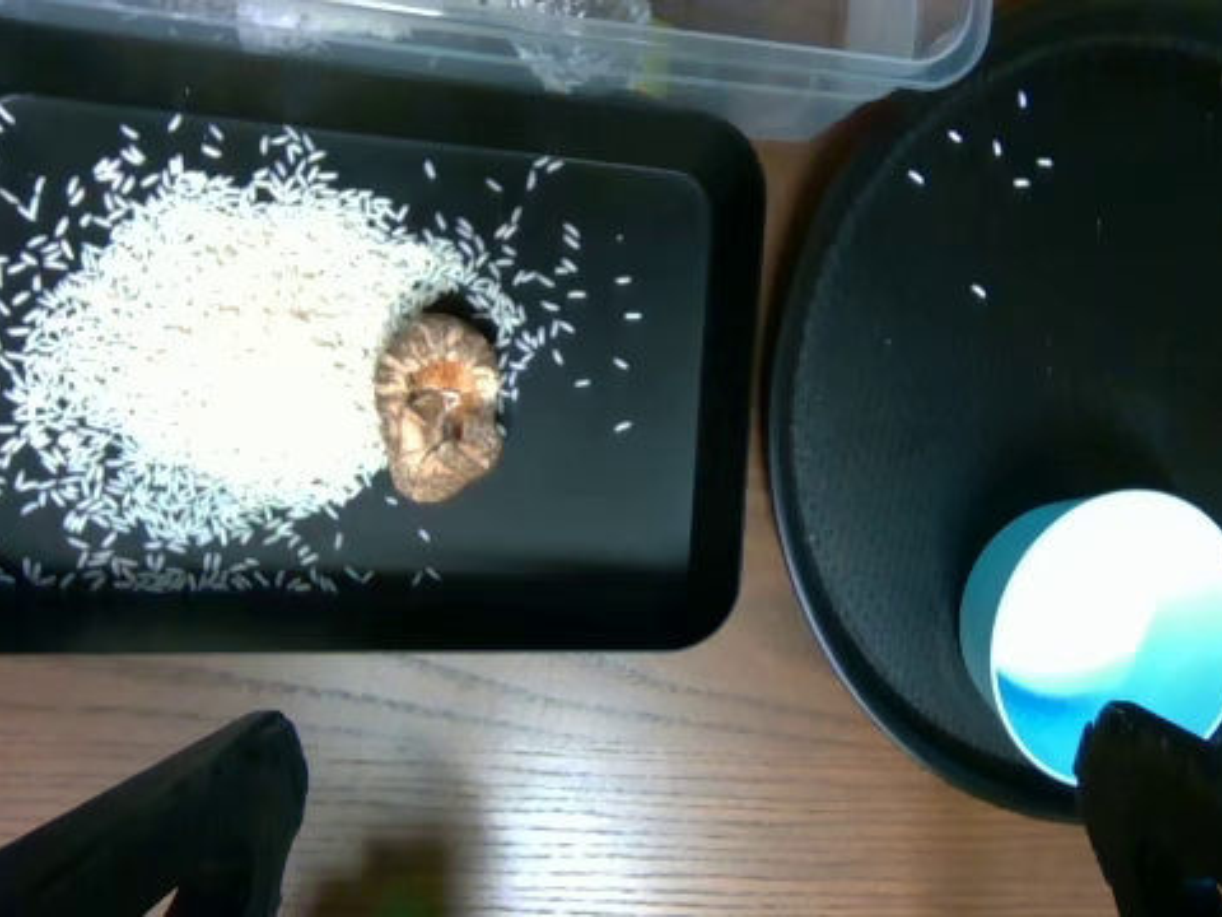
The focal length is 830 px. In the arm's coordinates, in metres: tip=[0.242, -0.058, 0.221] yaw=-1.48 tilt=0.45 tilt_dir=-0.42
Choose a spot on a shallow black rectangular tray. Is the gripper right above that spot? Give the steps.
Shallow black rectangular tray: pixel (589, 546)
Going straight down, the gripper lands at: (552, 506)
Gap right in the picture ≈ 0.014 m
Gap up in the picture ≈ -0.015 m
Picture right, in the arm's axes = (cos(yaw), sin(yaw)) = (cos(-1.48), sin(-1.48)) = (0.091, -0.996)
Picture up, in the arm's axes = (-sin(yaw), cos(yaw)) = (0.996, 0.091)
Move = gap right * picture right + gap up * picture up = 0.014 * (0.091, -0.996) + (-0.015) * (0.996, 0.091) = (-0.014, -0.015) m
Goal = tip + move = (0.242, -0.058) + (-0.014, -0.015) = (0.228, -0.073) m
Distance to move = sqrt((-0.014)^2 + (-0.015)^2) = 0.021 m
Lined up (within 0.02 m)? 0.021 >= 0.02, so no
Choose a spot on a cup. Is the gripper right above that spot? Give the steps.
Cup: pixel (1108, 602)
Going straight down, the gripper lands at: (552, 506)
Gap right in the picture ≈ 0.240 m
Gap up in the picture ≈ -0.045 m
Picture right, in the arm's axes = (cos(yaw), sin(yaw)) = (cos(-1.48), sin(-1.48)) = (0.091, -0.996)
Picture up, in the arm's axes = (-sin(yaw), cos(yaw)) = (0.996, 0.091)
Move = gap right * picture right + gap up * picture up = 0.240 * (0.091, -0.996) + (-0.045) * (0.996, 0.091) = (-0.023, -0.243) m
Goal = tip + move = (0.242, -0.058) + (-0.023, -0.243) = (0.219, -0.301) m
Distance to move = sqrt((-0.023)^2 + (-0.243)^2) = 0.244 m
Lined up (within 0.02 m)? 0.244 >= 0.02, so no
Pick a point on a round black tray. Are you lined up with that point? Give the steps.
Round black tray: pixel (1090, 332)
Going straight down, the gripper lands at: (552, 506)
Gap right in the picture ≈ 0.232 m
Gap up in the picture ≈ 0.073 m
Picture right, in the arm's axes = (cos(yaw), sin(yaw)) = (cos(-1.48), sin(-1.48)) = (0.091, -0.996)
Picture up, in the arm's axes = (-sin(yaw), cos(yaw)) = (0.996, 0.091)
Move = gap right * picture right + gap up * picture up = 0.232 * (0.091, -0.996) + 0.073 * (0.996, 0.091) = (0.094, -0.224) m
Goal = tip + move = (0.242, -0.058) + (0.094, -0.224) = (0.336, -0.282) m
Distance to move = sqrt(0.094^2 + (-0.224)^2) = 0.243 m
Lined up (within 0.02 m)? 0.243 >= 0.02, so no
